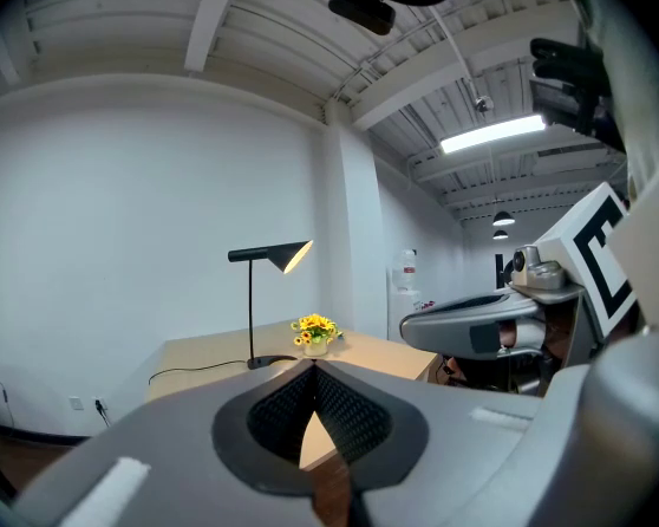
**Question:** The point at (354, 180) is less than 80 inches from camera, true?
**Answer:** Yep

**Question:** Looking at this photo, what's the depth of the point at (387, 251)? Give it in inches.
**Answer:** 89.2 inches

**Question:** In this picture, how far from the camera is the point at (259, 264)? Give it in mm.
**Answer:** 1134 millimetres

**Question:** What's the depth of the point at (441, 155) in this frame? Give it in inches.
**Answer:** 104.7 inches

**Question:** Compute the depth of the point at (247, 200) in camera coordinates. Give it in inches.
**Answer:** 43.5 inches

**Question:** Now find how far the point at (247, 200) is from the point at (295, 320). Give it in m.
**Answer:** 0.914 metres

